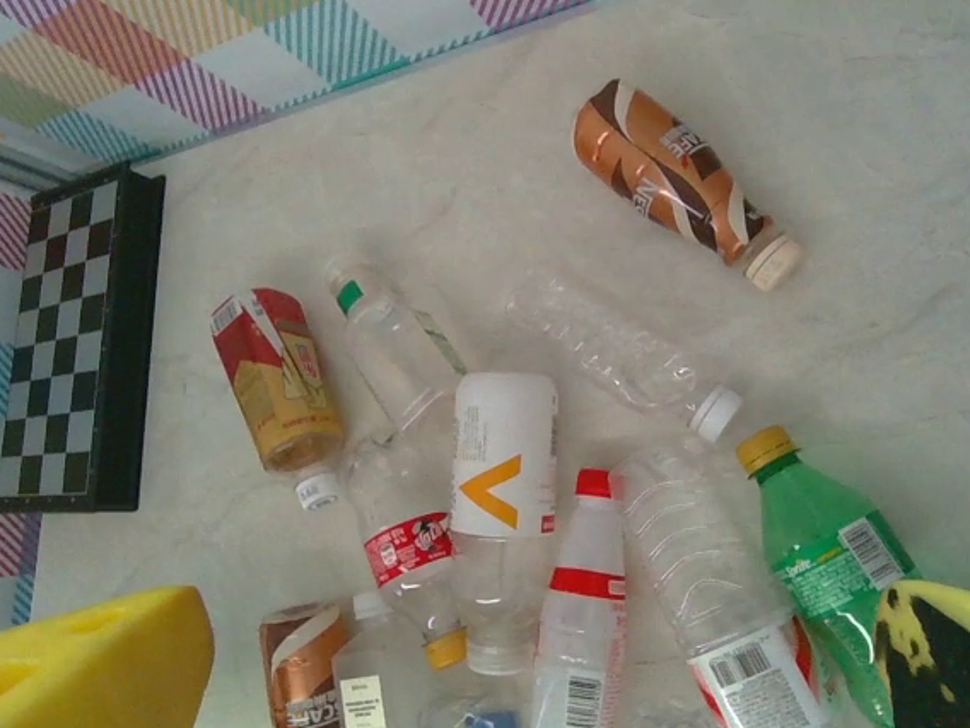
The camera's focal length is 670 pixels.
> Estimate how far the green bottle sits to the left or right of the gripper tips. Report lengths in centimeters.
Right: 14.4 cm.
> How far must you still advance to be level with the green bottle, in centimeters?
~18.0 cm.
